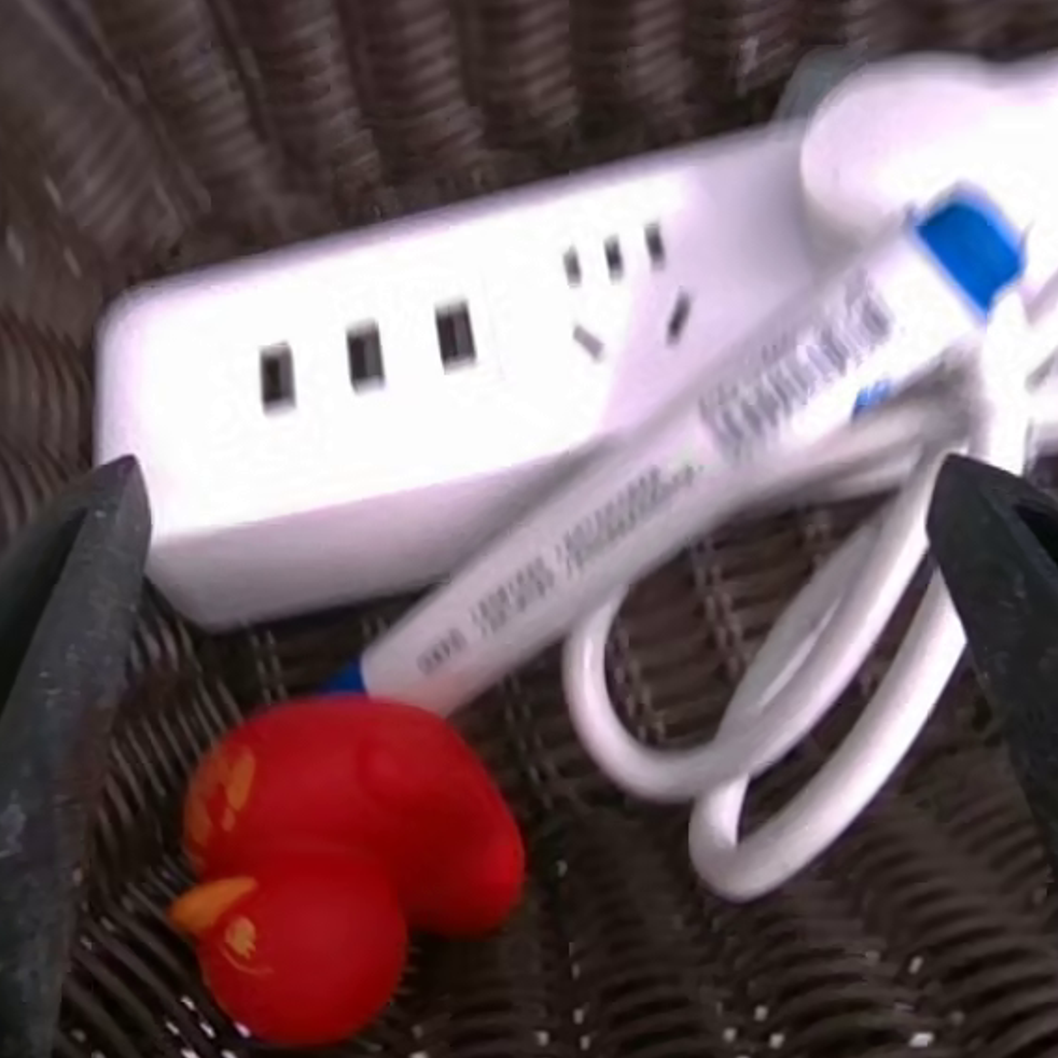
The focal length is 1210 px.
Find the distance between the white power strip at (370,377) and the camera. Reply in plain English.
The white power strip at (370,377) sits about 181mm away.

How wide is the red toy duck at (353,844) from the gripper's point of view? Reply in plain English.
roughly 46mm

